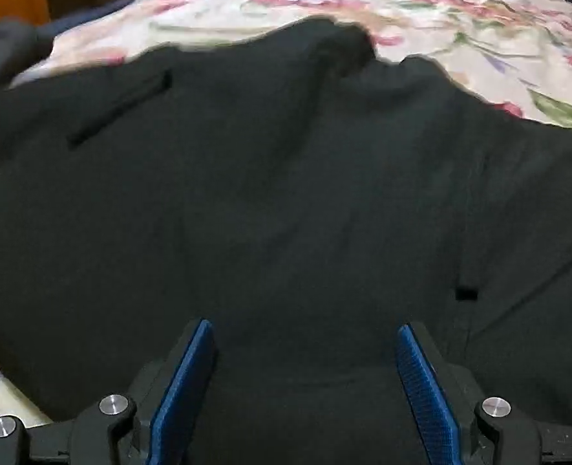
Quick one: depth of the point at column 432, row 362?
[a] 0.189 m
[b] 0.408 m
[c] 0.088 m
c
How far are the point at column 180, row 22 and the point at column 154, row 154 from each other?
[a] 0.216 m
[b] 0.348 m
b
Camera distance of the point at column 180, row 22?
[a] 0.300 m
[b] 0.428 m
b
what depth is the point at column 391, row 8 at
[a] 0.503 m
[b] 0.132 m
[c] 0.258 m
a
